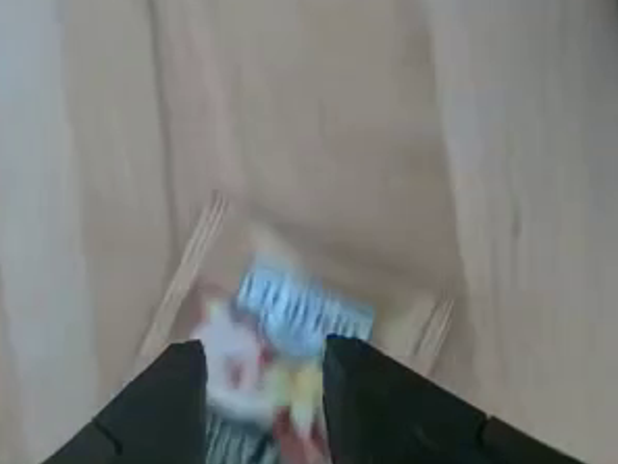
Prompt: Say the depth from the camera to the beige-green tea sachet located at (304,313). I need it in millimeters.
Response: 171

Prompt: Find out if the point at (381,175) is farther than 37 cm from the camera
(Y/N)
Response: N

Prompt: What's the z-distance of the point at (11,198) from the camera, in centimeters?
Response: 17.4

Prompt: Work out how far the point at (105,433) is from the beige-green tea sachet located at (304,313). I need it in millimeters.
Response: 104

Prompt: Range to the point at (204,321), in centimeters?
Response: 17.1

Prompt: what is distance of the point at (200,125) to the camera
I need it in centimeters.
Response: 17.3

